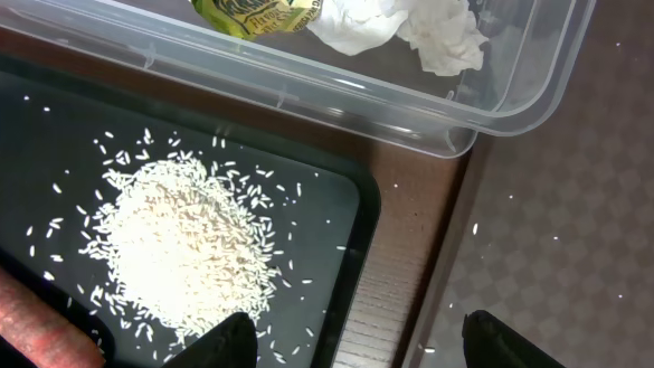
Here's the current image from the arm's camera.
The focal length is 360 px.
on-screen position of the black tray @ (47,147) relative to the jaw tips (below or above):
Above
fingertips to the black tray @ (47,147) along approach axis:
15 cm
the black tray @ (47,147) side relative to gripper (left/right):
Left
